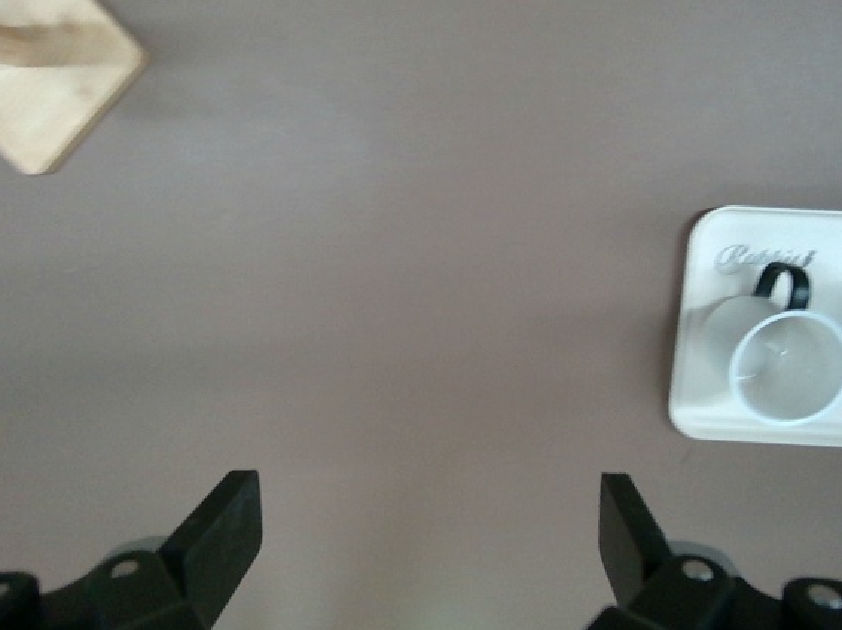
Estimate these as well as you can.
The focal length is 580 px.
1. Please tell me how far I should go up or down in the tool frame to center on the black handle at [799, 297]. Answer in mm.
27mm up.
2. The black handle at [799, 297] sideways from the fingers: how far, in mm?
274mm to the right.
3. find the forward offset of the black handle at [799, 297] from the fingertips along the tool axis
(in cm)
~29.3cm.
